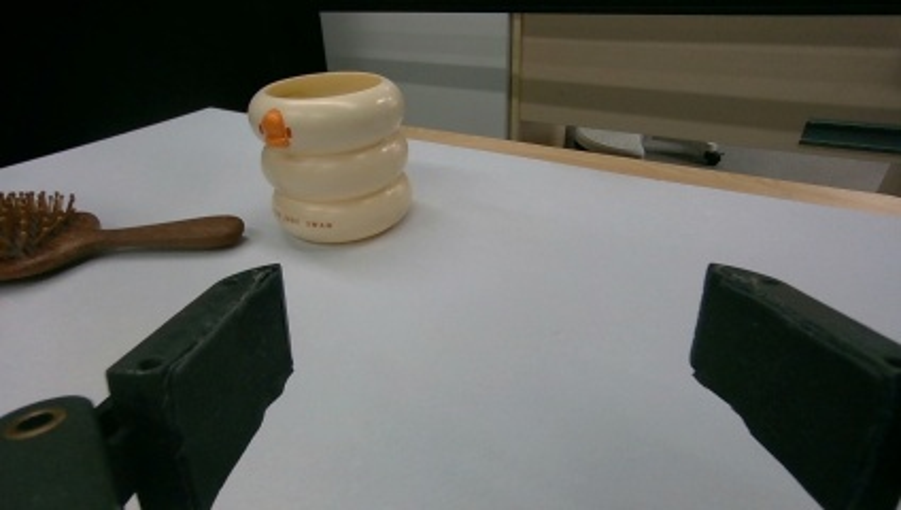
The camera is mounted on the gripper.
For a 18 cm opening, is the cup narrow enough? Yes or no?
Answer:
Yes
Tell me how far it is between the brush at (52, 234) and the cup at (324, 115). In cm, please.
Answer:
About 21.1 cm
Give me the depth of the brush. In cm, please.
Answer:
About 31.1 cm
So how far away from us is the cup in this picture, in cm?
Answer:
About 27.1 cm
